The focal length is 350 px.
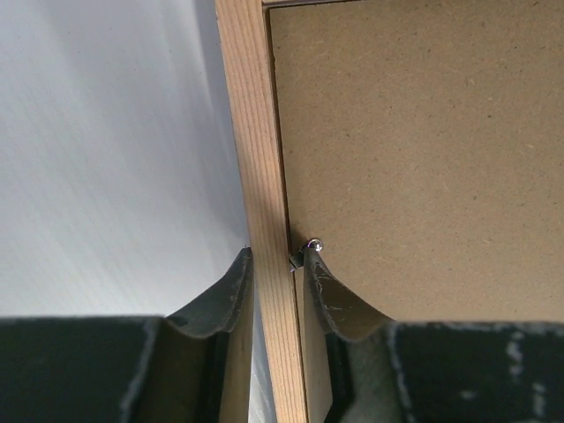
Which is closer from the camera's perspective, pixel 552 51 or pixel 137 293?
pixel 552 51

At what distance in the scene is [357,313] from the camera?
0.076 m

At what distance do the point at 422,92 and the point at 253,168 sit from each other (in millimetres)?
70

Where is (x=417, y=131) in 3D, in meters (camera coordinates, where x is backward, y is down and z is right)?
(-0.133, -0.032, 0.053)

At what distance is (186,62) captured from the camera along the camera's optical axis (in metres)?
0.124

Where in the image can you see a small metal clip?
[314,245]

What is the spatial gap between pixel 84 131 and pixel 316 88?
9.1 cm

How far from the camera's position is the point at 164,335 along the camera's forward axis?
0.104 feet

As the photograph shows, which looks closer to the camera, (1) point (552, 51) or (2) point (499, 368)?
(2) point (499, 368)

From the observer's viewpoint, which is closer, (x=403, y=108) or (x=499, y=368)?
(x=499, y=368)

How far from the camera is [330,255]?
0.505 feet

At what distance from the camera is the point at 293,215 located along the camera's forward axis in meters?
0.146

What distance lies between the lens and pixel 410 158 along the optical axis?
0.451 feet

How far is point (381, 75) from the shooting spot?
4.94 inches

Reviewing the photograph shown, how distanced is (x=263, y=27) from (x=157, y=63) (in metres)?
0.042

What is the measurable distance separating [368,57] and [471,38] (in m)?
0.038

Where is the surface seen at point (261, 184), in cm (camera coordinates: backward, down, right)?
(-12.9, -1.1, -0.8)

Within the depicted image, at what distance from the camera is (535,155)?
13.6 centimetres
